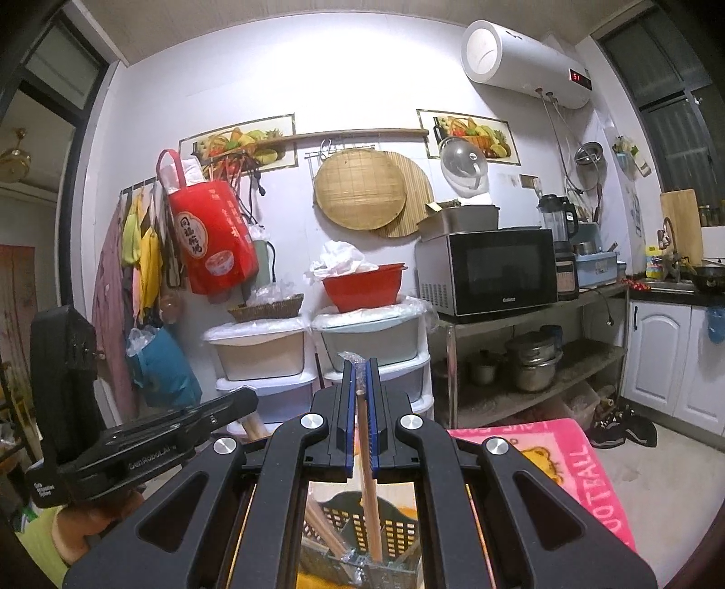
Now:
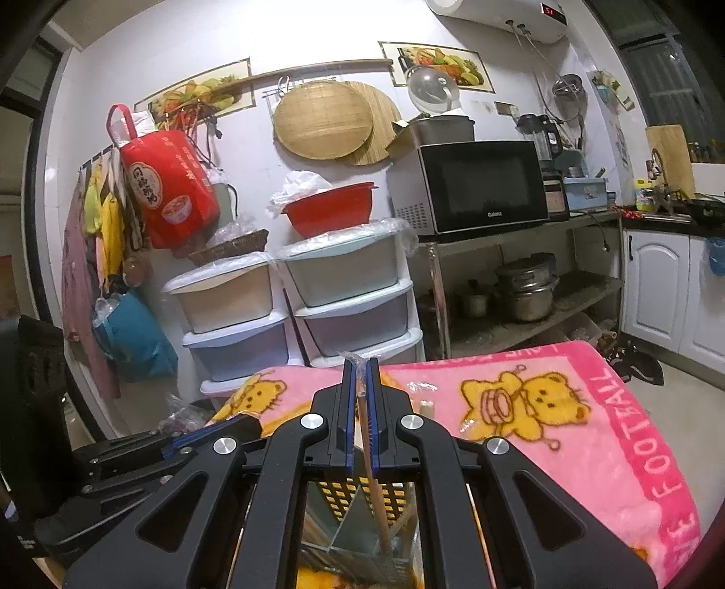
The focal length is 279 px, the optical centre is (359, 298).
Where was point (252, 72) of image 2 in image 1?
[296, 130]
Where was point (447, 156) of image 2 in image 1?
[472, 243]
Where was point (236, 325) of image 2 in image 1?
[268, 379]
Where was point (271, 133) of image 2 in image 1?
[311, 197]
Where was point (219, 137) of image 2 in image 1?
[261, 194]
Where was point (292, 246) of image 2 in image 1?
[328, 318]
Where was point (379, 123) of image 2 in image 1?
[411, 196]
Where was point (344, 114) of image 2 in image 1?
[380, 186]
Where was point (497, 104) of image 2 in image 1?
[522, 177]
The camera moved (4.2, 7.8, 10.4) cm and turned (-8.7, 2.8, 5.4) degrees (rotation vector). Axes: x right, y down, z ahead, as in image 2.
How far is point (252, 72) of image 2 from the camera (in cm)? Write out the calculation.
In image 1: (296, 130)
Lens distortion: too large to triangulate
Depth by eye ≈ 81.4 cm
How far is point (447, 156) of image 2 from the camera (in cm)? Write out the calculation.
In image 1: (472, 243)
Lens distortion: too large to triangulate
Depth by eye ≈ 67.3 cm
